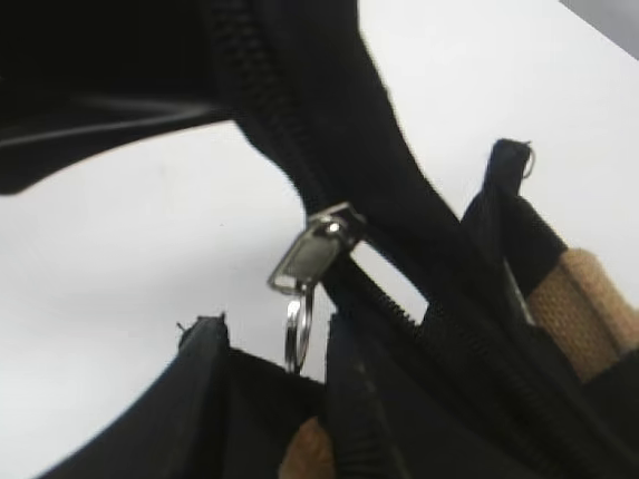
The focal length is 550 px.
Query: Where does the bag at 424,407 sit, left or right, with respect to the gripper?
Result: Right
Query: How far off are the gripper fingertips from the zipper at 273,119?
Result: 2.3 inches
